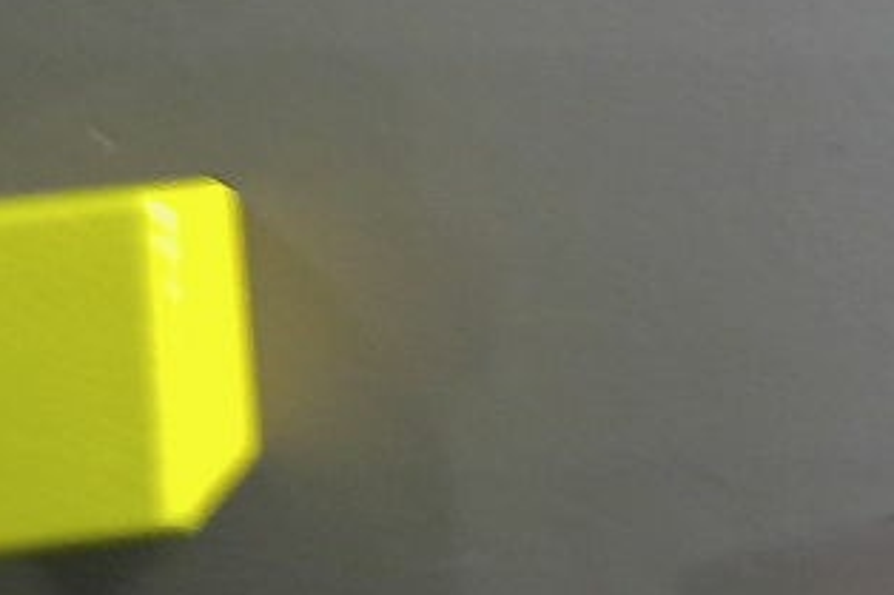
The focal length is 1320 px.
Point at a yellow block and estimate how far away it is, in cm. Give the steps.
Location: (21, 371)
Edges: (2, 201), (35, 546)
Size in pixels = √((35 - 2)² + (546 - 201)²) = 347 px
True size ≈ 4.8 cm
Distance = focal length × true size / size in pixels = 1320 × 4.8 / 347 = 18.3 cm
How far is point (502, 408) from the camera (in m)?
0.241
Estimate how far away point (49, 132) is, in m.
0.232
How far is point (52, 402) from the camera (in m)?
0.184
